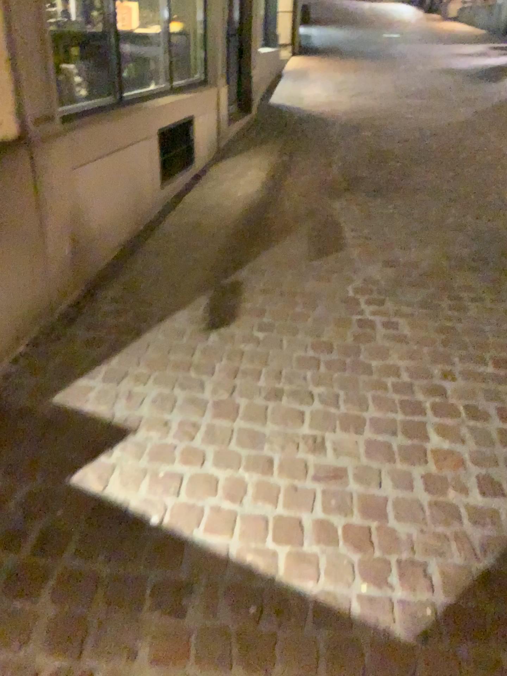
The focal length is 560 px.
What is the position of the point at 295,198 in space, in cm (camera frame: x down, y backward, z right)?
(-88, -374, 29)

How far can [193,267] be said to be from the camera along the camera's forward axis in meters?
2.81

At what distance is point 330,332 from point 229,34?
11.8 ft

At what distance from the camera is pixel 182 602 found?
1.29m

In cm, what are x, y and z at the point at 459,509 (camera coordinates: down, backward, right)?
(50, -157, 58)

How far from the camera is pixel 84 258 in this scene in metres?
2.53

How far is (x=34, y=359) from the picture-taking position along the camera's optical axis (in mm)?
2066

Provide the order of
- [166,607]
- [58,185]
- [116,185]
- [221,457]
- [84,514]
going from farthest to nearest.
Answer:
[116,185]
[58,185]
[221,457]
[84,514]
[166,607]

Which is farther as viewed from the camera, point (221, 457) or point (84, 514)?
point (221, 457)

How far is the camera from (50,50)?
2.53 m

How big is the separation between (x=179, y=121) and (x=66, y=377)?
2.23 m

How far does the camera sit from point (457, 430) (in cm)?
186

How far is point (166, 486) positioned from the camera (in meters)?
1.58

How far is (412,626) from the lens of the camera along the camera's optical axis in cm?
127

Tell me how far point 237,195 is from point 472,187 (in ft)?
5.59

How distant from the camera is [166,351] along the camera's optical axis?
2.16 m

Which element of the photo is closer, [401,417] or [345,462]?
[345,462]

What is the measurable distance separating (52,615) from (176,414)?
724 mm

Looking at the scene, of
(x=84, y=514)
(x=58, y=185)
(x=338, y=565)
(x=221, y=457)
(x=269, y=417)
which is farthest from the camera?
(x=58, y=185)

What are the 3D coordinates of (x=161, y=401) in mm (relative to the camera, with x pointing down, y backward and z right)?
(239, -1904, -308)

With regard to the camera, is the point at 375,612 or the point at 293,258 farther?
the point at 293,258

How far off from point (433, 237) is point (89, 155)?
6.32ft

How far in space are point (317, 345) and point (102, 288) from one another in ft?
3.39
